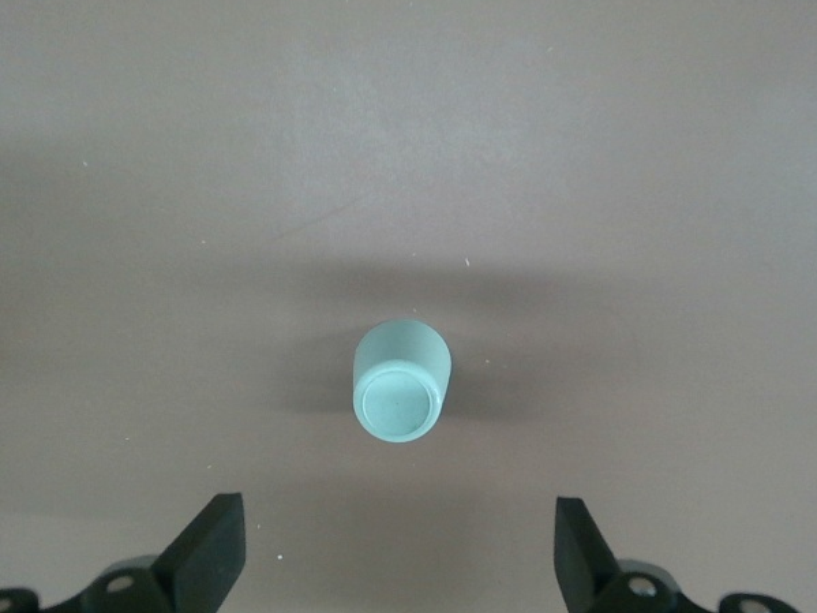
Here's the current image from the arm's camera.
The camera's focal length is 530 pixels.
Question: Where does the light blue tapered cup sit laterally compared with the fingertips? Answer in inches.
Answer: 0.5 inches left.

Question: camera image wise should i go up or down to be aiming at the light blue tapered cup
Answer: Up.

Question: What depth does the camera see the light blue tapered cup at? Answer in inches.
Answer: Around 13.5 inches.

